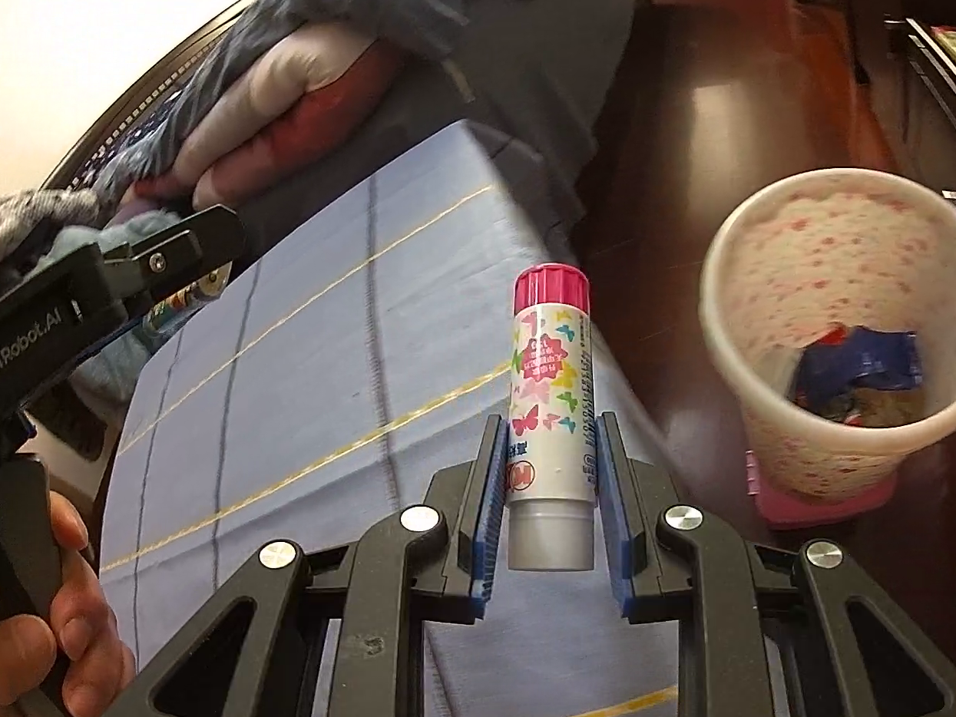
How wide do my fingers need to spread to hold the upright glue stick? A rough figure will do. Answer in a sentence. My estimate is 2 cm.
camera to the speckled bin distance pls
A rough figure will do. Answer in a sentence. The speckled bin sits about 36 cm away.
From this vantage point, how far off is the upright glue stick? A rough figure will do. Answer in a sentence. It's 11 cm away.
